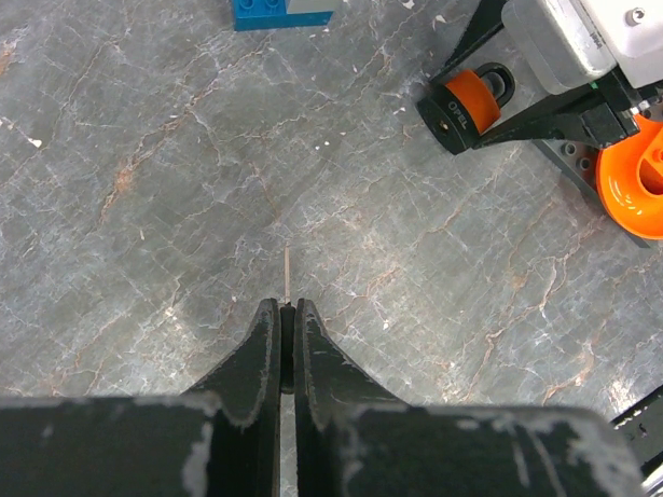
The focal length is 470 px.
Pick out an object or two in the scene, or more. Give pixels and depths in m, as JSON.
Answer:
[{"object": "key", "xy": [287, 274], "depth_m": 0.310}]

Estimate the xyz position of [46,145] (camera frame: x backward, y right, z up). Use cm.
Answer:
(-27.5, -17.7, 6.4)

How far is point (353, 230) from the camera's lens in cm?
32.3

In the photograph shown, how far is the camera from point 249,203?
306 mm

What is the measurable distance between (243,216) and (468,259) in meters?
0.164

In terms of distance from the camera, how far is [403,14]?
0.332 m

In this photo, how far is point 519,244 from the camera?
35.5 centimetres

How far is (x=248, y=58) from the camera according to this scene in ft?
1.002

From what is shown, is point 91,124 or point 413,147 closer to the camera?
point 91,124

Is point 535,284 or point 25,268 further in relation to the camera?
point 535,284

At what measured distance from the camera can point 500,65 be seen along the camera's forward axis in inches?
13.15

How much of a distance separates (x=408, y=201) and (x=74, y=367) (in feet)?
0.806

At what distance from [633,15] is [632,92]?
0.169 ft

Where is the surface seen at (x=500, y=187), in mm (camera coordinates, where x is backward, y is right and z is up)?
(-351, 123, 45)

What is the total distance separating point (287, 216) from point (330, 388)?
0.239 meters

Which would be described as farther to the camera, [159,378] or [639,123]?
[639,123]

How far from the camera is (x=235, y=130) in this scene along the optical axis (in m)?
0.304

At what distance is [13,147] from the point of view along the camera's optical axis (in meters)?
0.271
